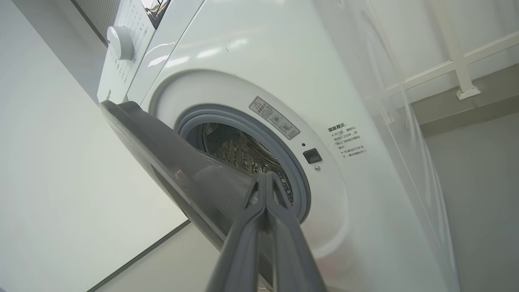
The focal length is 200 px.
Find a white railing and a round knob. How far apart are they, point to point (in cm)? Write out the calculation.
White railing: pixel (457, 65), depth ≈ 63.2 cm
Round knob: pixel (120, 43), depth ≈ 29.5 cm
Offset in the image plane ≈ 91.8 cm
Depth offset = 63.2 - 29.5 = 33.7 cm
Total distance = √(offset in the image plane² + depth offset²) = √(91.8² + 33.7²) = 97.8 cm
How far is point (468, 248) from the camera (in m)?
0.389
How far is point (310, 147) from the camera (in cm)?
25.5
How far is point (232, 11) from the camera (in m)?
0.187
